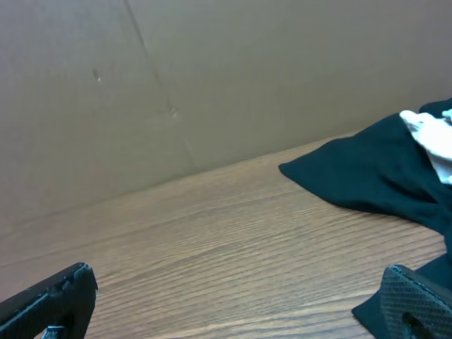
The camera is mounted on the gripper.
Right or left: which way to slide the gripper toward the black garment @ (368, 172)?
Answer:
right
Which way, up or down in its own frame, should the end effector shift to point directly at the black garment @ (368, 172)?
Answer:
down
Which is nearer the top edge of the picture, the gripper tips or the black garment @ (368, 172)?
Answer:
the black garment @ (368, 172)
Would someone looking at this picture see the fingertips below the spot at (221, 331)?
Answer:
no
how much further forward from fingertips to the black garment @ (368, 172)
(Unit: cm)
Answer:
33.5cm
